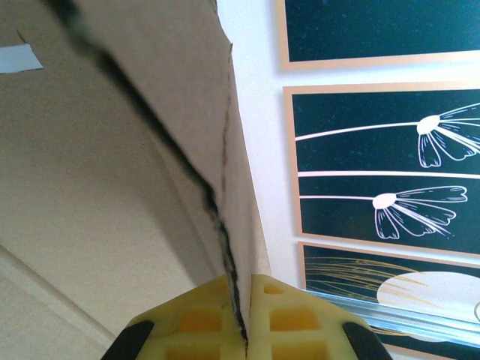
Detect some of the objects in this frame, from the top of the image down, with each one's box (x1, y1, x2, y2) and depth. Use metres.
framed flower picture: [277, 0, 480, 70]; 0.325 m
framed flower picture: [284, 82, 480, 262]; 0.420 m
framed flower picture: [298, 242, 480, 359]; 0.595 m

